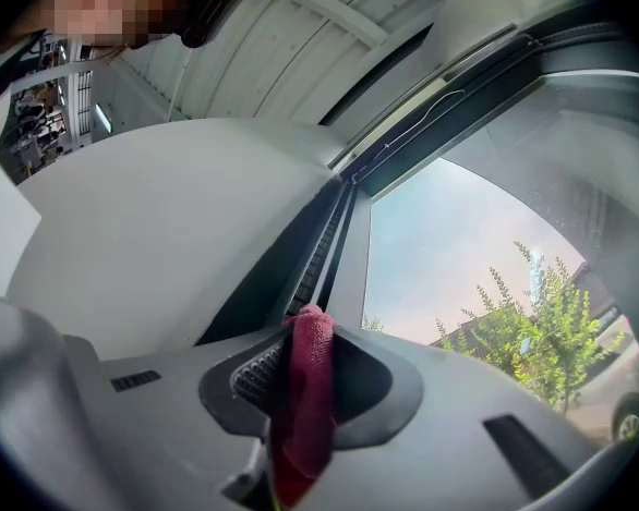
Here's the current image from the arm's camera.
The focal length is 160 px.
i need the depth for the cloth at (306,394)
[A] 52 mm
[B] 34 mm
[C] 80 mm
[C] 80 mm
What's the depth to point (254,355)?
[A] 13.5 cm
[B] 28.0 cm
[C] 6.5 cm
[C] 6.5 cm
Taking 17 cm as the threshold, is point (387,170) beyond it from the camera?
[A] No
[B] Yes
[B] Yes
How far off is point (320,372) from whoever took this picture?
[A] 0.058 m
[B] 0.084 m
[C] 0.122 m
[B] 0.084 m
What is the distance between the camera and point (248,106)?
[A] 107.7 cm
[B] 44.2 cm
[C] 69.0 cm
[A] 107.7 cm
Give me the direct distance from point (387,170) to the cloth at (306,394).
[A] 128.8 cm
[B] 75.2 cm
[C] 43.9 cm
[C] 43.9 cm
